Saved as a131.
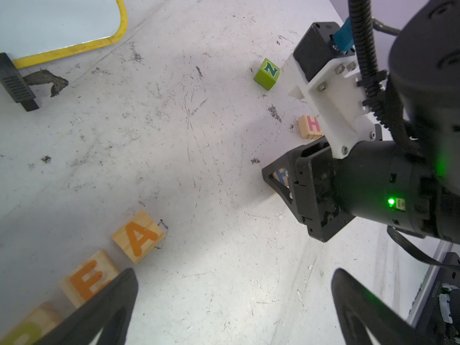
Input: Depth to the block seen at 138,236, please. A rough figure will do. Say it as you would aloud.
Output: seventeen centimetres
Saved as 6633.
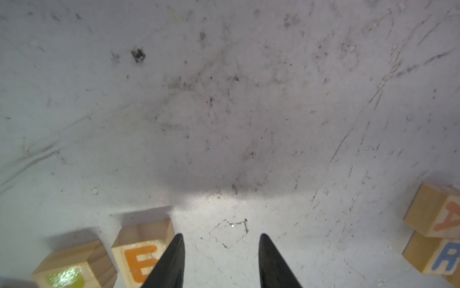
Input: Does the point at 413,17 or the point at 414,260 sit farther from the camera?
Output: the point at 414,260
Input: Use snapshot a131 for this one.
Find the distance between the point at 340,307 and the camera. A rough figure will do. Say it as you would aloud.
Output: nine centimetres
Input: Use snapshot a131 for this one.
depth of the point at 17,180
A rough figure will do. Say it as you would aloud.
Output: sixteen centimetres
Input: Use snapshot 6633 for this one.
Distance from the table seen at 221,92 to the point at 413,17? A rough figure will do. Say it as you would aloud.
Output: eleven centimetres
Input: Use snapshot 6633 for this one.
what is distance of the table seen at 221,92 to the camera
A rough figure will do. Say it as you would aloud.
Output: nine centimetres
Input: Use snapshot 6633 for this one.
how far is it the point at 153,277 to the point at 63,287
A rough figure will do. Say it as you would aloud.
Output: eight centimetres
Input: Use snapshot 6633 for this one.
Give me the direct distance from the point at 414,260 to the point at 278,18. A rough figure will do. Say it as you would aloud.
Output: nineteen centimetres
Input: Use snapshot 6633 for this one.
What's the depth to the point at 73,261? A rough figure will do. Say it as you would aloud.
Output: ten centimetres
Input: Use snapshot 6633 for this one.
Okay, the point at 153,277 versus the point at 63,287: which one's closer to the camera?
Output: the point at 153,277
